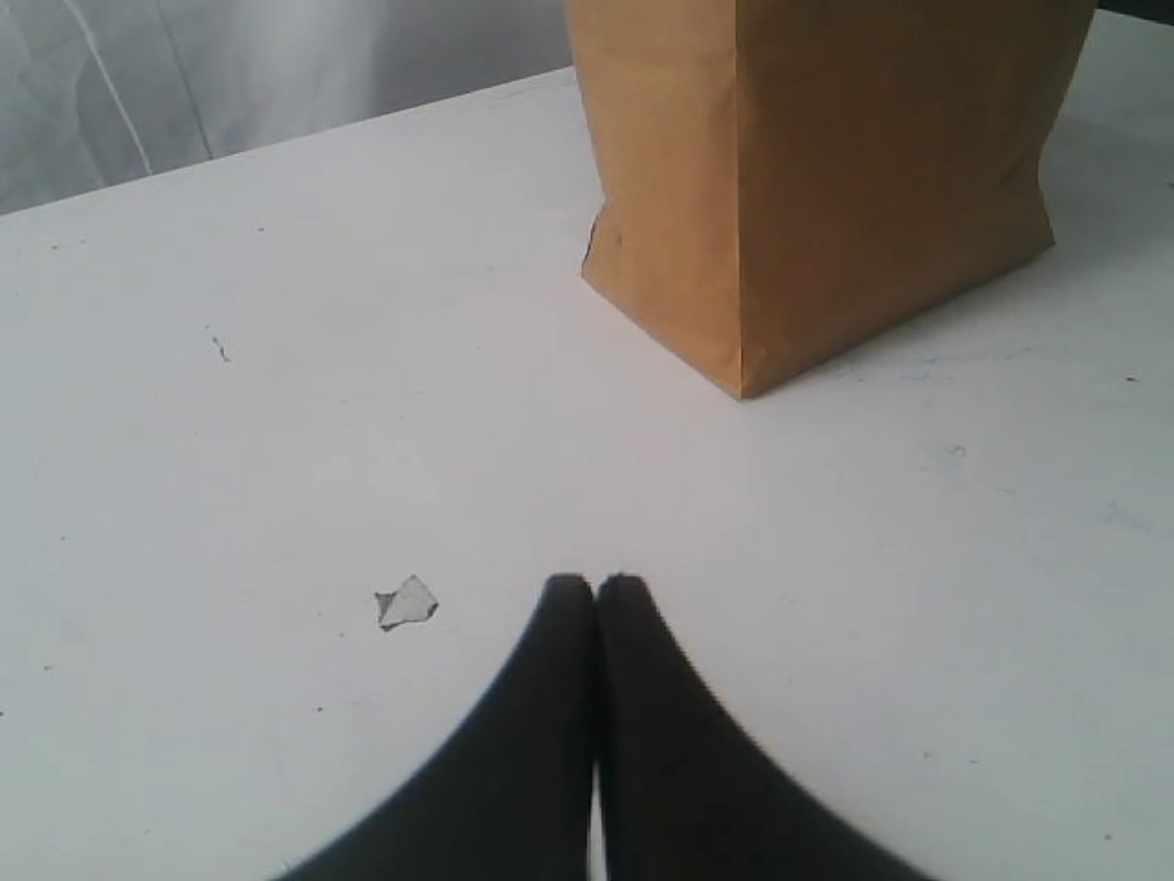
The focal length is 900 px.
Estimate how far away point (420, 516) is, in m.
0.356
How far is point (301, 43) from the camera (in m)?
0.741
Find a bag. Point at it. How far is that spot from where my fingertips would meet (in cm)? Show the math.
Where the fingertips would meet: at (597, 639), depth ~ 12.0 cm
Bag: at (817, 164), depth ~ 34.9 cm
Forward = object depth - fingertip depth = 34.9 - 12.0 = 22.9 cm
Right of the fingertips ~ 8.8 cm
Down from the fingertips ~ -12.2 cm
Distance = sqrt(forward**2 + right**2 + down**2) = sqrt(22.9**2 + 8.8**2 + (-12.2)**2) = 27.4 cm
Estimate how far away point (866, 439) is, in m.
0.374
